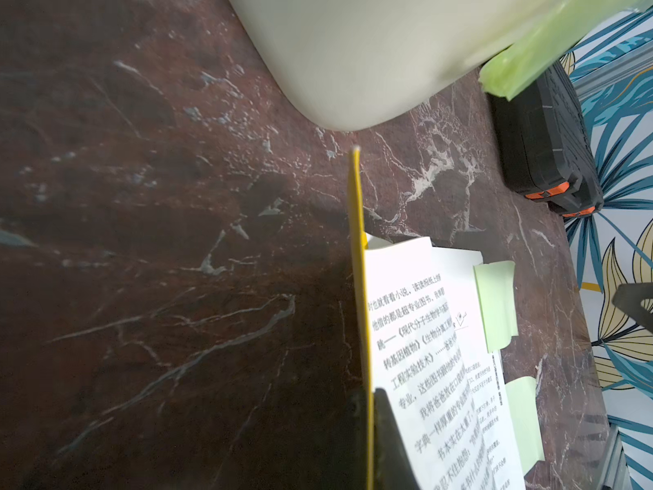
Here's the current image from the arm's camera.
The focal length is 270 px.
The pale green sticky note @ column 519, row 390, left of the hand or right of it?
Right
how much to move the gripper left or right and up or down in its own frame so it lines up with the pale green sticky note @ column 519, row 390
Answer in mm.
178 mm to the right / 195 mm down
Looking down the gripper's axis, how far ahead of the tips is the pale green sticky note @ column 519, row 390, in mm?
Around 147 mm
